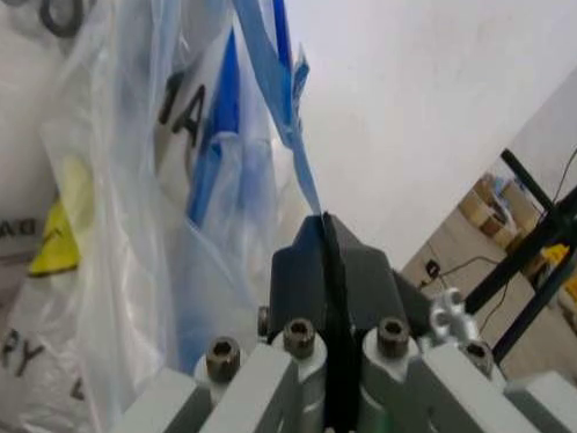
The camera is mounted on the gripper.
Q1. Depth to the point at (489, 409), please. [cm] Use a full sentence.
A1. From the lens, the point at (489, 409) is about 6.1 centimetres away.

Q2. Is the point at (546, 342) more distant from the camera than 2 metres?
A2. Yes.

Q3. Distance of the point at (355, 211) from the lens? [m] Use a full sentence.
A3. The point at (355, 211) has a depth from the camera of 0.539 metres.

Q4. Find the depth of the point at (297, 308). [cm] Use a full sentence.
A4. The range from the camera to the point at (297, 308) is 9.8 centimetres.

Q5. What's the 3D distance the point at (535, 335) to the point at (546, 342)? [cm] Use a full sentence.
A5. The vector from the point at (535, 335) to the point at (546, 342) has a length of 12.0 centimetres.

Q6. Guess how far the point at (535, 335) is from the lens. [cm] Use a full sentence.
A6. In this image, the depth of the point at (535, 335) is roughly 252.6 centimetres.

